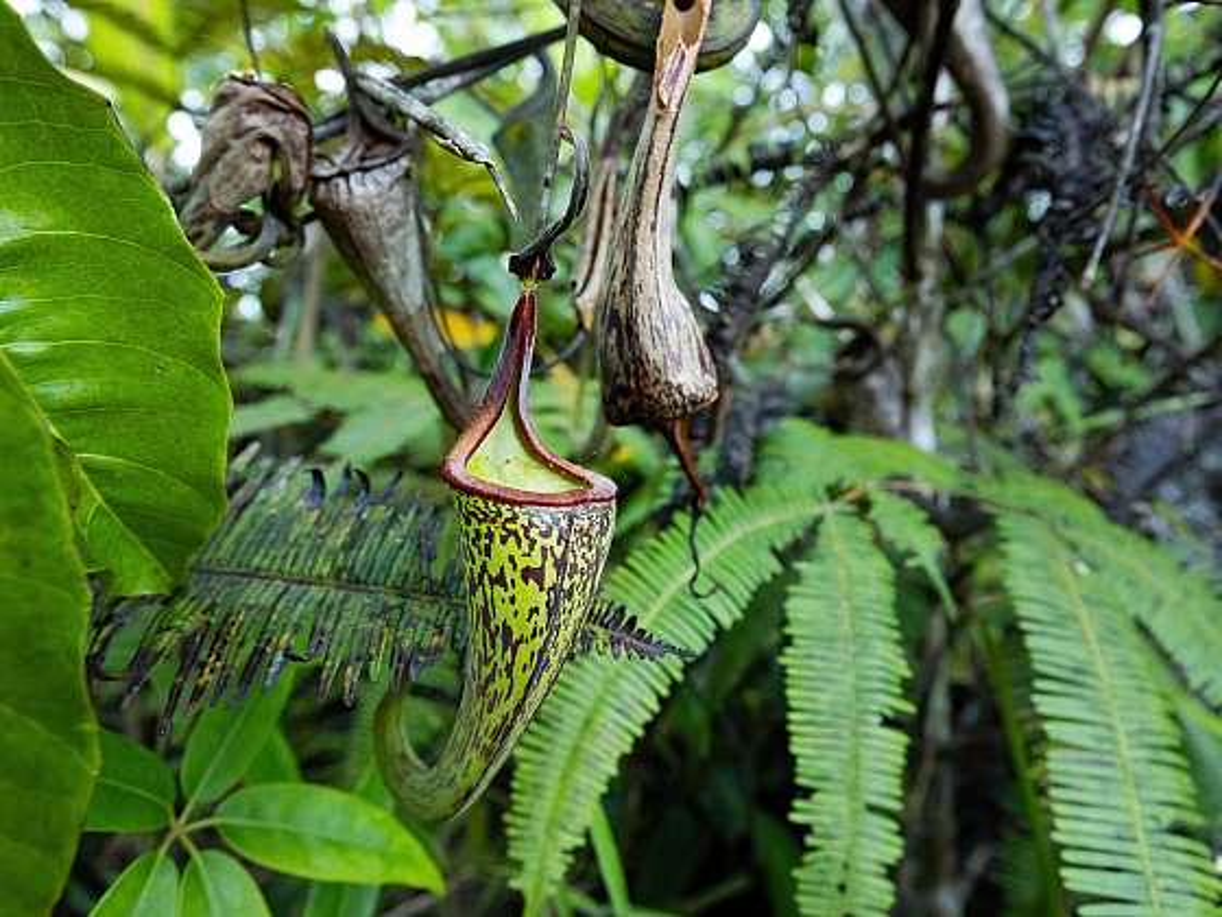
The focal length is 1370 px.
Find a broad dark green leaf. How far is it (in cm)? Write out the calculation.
Pixel: (324, 837)
Edge pixels: (219, 808), (439, 872)
Size in pixels = sqrt((439 - 219)^2 + (872 - 808)^2) = 229 px
Actual size ≈ 7.9 cm
Distance = focal length * actual size / size in pixels = 1370 * 7.9 / 229 = 47.3 cm
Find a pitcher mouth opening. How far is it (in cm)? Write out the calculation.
Pixel: (516, 439)
Edge pixels: (518, 298), (533, 505)
Size in pixels = sqrt((533 - 518)^2 + (505 - 298)^2) = 208 px
Actual size ≈ 6.3 cm
Distance = focal length * actual size / size in pixels = 1370 * 6.3 / 208 = 41.5 cm
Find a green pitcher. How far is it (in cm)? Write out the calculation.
Pixel: (507, 586)
Edge pixels: (459, 813), (533, 293)
Size in pixels = sqrt((533 - 459)^2 + (813 - 293)^2) = 525 px
Actual size ≈ 15.1 cm
Distance = focal length * actual size / size in pixels = 1370 * 15.1 / 525 = 39.4 cm
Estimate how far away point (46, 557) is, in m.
0.327
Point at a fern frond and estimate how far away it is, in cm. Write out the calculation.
Pixel: (638, 691)
Edge pixels: (516, 887), (764, 490)
Size in pixels = sqrt((764 - 516)^2 + (887 - 490)^2) = 468 px
Actual size ≈ 17.0 cm
Distance = focal length * actual size / size in pixels = 1370 * 17.0 / 468 = 49.8 cm
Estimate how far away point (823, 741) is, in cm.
50.1
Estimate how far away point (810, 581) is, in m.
0.542
